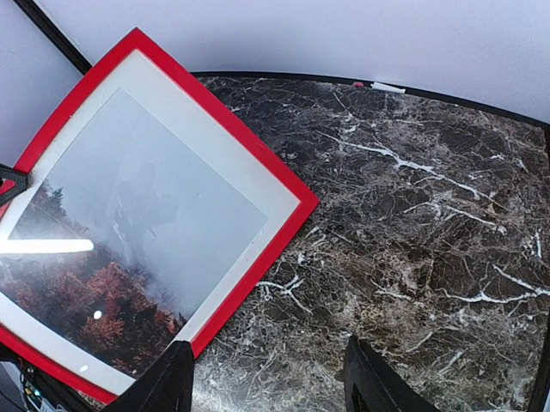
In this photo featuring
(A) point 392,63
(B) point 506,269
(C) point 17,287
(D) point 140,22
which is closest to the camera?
(C) point 17,287

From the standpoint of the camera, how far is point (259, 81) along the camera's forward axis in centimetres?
54.6

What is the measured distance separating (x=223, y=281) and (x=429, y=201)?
1.013 feet

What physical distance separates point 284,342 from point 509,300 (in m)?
0.32

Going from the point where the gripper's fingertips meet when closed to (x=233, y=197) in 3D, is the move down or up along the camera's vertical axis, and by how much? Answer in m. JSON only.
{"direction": "up", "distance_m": 0.063}

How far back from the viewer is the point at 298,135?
47.4 cm

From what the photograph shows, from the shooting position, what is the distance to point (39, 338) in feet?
0.91

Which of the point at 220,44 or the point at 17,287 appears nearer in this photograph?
the point at 17,287

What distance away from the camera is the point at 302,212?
1.330 feet

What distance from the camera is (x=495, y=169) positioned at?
0.36 metres

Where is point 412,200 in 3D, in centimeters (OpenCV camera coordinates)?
(20.7, -0.9, 38.6)

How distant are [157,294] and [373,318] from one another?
0.28 m

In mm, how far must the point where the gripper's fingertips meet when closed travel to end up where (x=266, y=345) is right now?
301

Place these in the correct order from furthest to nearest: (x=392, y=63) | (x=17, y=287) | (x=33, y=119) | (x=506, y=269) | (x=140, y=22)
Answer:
(x=33, y=119), (x=140, y=22), (x=392, y=63), (x=506, y=269), (x=17, y=287)

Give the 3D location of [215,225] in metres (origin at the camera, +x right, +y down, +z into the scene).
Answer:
(-0.064, 0.023, 0.357)

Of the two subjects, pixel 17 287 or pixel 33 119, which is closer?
pixel 17 287

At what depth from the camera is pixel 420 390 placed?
0.945 feet

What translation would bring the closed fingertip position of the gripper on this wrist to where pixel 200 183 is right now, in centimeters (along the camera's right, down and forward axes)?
(-7.9, -7.9, 24.8)

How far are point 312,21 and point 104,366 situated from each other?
0.61m

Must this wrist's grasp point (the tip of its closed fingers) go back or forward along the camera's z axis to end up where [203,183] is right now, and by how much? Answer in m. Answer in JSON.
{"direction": "forward", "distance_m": 0.249}

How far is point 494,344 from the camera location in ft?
0.92

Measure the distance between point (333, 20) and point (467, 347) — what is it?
0.52m

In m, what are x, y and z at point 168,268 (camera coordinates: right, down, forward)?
(-0.120, 0.075, 0.340)

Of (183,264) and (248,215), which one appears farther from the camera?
(248,215)

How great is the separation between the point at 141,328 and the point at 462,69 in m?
0.63

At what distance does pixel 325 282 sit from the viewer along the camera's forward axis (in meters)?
0.38

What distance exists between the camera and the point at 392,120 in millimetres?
442
